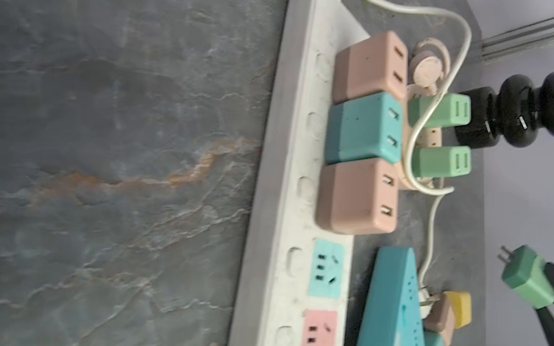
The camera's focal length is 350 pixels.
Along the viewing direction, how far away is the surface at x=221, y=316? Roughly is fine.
Approximately 21 cm.
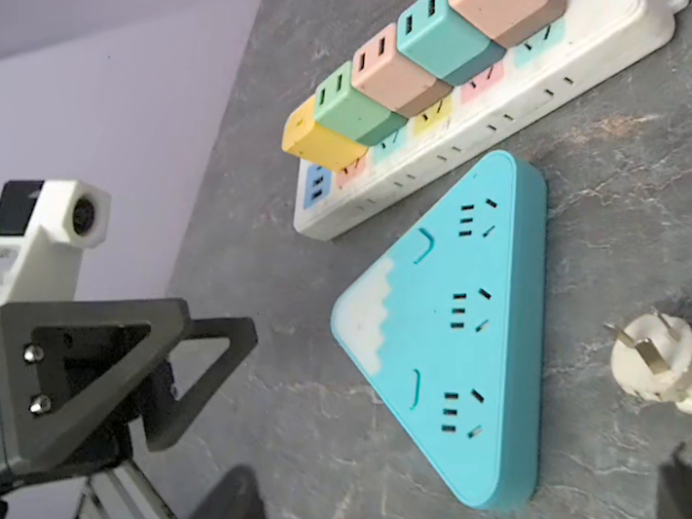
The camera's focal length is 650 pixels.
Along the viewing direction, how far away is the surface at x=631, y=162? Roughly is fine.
Approximately 29 cm.
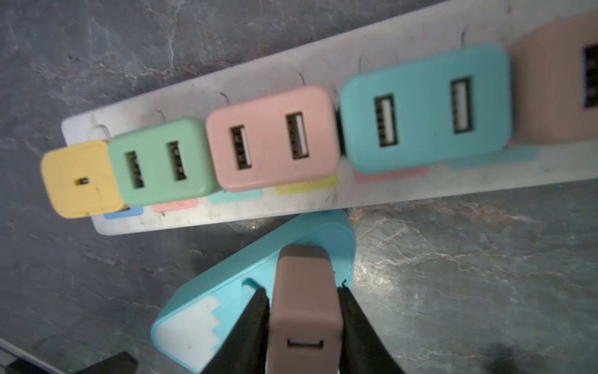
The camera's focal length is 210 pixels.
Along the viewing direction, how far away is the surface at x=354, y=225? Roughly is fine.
Approximately 14 cm.
